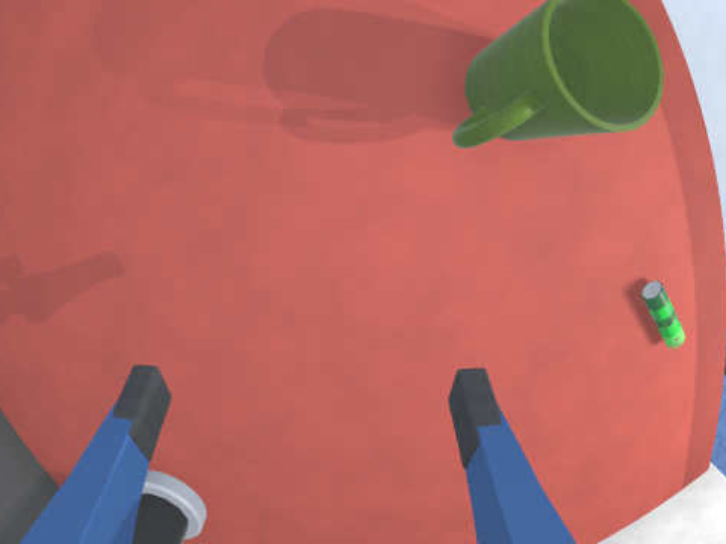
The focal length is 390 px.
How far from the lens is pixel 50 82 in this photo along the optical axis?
0.214 metres

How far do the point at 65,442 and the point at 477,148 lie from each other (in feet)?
1.531

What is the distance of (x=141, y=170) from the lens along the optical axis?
23.9 cm

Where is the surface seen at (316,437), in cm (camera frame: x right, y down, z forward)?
(-3.7, 13.5, 30.1)

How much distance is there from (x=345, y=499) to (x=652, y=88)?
0.380 m

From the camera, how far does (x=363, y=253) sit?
0.262 meters

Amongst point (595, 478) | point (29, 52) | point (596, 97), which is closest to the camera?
point (596, 97)

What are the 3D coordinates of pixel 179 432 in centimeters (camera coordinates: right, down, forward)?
(-15.8, 14.1, 29.7)

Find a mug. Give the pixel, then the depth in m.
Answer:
(586,59), 0.182 m

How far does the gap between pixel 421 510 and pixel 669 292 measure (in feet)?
1.008

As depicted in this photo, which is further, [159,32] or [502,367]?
[502,367]

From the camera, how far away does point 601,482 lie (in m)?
0.340

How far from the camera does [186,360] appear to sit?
10.96 inches

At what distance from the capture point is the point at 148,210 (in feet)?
0.811

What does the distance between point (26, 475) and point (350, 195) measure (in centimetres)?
46.1

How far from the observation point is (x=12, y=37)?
0.197 m

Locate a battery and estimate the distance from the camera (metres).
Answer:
(663, 313), 0.265 metres

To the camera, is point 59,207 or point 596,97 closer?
point 596,97

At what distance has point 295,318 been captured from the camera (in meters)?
0.272
